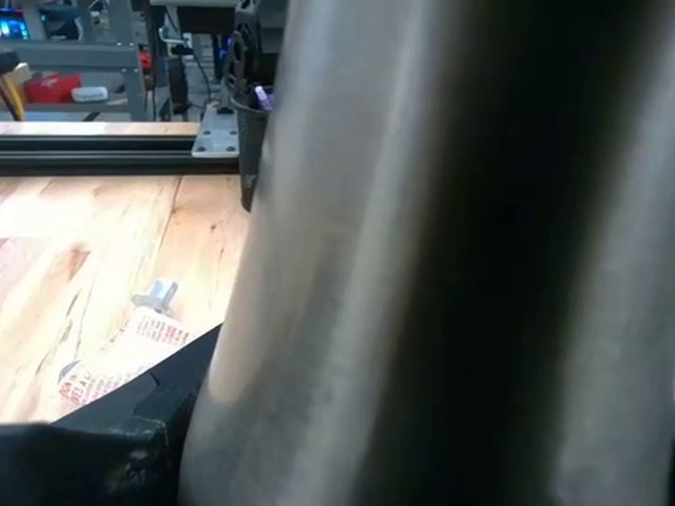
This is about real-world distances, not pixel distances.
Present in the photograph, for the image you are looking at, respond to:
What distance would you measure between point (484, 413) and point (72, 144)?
45.9cm

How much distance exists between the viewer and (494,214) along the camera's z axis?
1.92 inches

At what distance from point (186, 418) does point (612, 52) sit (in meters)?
0.066

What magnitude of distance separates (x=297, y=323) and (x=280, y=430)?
0.014 metres

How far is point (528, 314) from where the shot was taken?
0.167 ft

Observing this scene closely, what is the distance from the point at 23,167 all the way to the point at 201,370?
41.2 cm

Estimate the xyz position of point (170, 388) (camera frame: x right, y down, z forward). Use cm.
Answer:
(-2.5, 2.0, 6.7)

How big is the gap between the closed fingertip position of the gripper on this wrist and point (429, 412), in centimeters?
5.6

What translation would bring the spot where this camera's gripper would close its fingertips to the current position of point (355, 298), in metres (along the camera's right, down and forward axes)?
(-0.007, -0.015, -0.056)

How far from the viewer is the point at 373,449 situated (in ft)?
0.180

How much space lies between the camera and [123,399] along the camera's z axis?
0.209 feet

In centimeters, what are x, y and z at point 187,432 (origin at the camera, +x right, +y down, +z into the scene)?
(-2.1, 2.5, 6.3)

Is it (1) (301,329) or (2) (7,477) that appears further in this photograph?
(1) (301,329)

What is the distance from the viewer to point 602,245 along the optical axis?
1.90 inches

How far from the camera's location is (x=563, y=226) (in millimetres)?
48

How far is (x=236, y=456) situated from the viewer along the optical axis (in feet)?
0.196

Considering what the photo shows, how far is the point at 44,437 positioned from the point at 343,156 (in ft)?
0.127

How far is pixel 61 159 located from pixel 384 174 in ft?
1.380

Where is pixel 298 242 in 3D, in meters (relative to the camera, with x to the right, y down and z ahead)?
(-0.005, -0.001, 0.056)

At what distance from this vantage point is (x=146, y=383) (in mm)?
69

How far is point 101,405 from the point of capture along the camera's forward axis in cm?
6.2

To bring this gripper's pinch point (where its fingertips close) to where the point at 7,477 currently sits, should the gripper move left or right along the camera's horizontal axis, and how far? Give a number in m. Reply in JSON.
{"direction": "left", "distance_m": 0.035}

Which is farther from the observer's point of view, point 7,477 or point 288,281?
point 288,281
